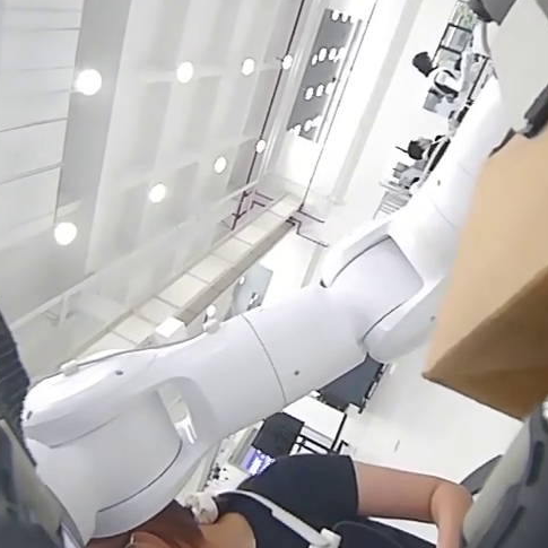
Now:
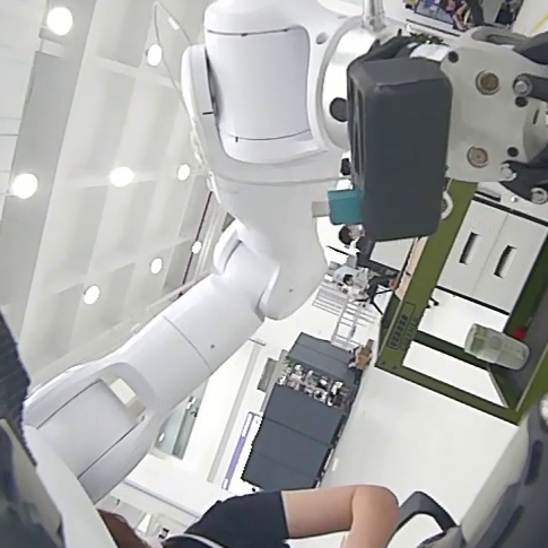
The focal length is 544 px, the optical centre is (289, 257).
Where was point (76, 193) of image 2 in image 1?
[140, 89]
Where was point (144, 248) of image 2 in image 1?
[208, 146]
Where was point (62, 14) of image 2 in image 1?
out of view
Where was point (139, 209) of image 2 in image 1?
[203, 106]
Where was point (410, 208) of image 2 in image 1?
moved
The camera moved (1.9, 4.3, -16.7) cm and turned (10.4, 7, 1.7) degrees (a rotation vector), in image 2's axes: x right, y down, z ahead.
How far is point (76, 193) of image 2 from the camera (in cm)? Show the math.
Same point in image 1: (140, 89)
Lens distortion: small
Without the rotation = (140, 89) rotated by (-10.4, -7, -1.7) degrees = (69, 193)
Shift in x = 69 - 76 = -7 px, too small to triangulate
Depth by eye: about 530.2 cm
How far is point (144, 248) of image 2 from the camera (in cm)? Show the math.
Same point in image 1: (208, 146)
Lens distortion: small
Without the rotation = (208, 146) rotated by (-10.4, -7, -1.7) degrees = (139, 248)
Shift in x = 139 - 144 = -5 px, too small to triangulate
Depth by eye: about 658.9 cm
